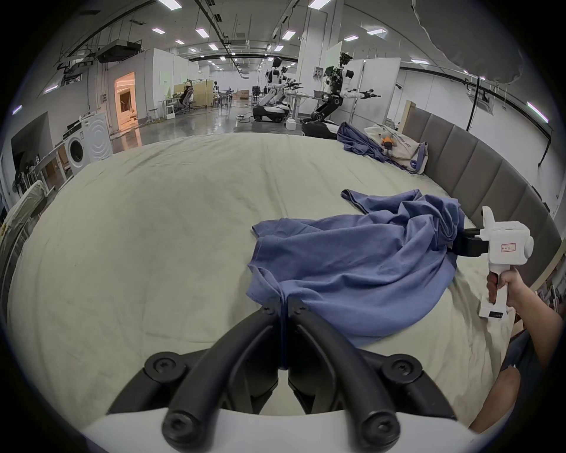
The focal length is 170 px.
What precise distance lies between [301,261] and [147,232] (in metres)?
0.257

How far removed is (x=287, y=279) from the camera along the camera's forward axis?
18.8 centimetres

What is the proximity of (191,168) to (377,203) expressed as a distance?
470 mm

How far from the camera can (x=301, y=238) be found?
20.7 centimetres

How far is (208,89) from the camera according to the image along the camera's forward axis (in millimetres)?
4723

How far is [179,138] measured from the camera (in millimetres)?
596

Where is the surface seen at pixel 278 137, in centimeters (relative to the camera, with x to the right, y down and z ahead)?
(-2.0, -39.8, 67.2)

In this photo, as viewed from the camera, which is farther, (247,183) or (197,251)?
(247,183)

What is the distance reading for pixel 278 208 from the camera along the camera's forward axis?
0.998 feet

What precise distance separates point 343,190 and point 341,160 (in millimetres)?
239

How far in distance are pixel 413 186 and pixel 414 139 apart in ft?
1.535

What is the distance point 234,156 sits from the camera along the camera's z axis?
1.524 feet

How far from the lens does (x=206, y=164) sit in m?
0.416

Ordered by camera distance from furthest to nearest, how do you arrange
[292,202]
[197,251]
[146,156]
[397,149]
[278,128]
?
[278,128], [397,149], [146,156], [292,202], [197,251]

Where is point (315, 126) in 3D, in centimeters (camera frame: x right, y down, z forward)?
(45.9, -142.1, 207.4)

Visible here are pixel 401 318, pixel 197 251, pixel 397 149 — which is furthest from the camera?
pixel 397 149

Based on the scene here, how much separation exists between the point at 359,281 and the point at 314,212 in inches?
6.26

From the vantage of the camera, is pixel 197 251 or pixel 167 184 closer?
pixel 197 251

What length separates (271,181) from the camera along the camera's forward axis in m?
0.373

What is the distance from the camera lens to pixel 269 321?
8.0 centimetres

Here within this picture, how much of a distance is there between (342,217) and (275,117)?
3.841m

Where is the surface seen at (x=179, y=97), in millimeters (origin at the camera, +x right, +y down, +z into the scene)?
(-3896, -4860, 4195)

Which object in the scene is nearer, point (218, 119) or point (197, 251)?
point (197, 251)
